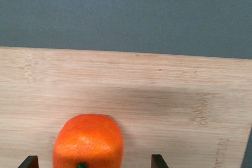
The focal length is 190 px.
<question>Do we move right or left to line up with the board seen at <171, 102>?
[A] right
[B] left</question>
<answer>A</answer>
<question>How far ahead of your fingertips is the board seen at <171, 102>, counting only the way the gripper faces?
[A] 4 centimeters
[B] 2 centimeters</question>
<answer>A</answer>
